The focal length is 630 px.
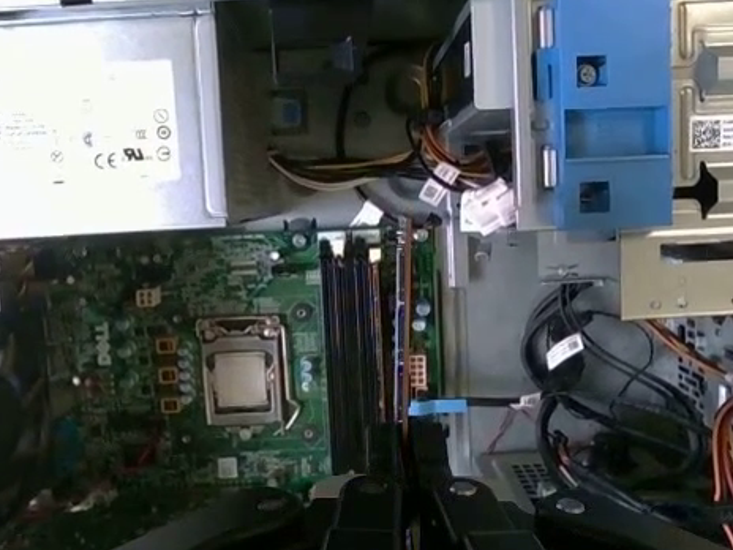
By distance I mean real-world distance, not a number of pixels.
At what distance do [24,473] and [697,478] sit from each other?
0.346 m

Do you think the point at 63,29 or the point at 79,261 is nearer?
the point at 63,29

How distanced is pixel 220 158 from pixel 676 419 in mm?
251

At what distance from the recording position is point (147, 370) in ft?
1.248

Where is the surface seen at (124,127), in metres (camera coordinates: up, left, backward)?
(0.054, 0.088, -0.222)

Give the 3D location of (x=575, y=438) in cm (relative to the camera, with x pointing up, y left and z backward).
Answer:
(-10.1, -13.0, -39.1)

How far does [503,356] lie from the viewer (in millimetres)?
401

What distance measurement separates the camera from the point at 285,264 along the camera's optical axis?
372mm

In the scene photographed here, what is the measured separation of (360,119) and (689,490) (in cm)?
27.4

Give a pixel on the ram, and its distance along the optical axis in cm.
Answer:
(405,327), 36.9 cm

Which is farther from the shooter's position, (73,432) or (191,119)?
(73,432)

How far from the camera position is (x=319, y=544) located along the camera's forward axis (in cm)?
10.7

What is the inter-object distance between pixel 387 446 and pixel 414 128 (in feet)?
0.762

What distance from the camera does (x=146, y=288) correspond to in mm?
373

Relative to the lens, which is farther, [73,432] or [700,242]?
[73,432]

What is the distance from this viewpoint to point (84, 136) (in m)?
0.222

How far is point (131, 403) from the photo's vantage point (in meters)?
0.383

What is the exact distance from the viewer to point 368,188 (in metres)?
0.378
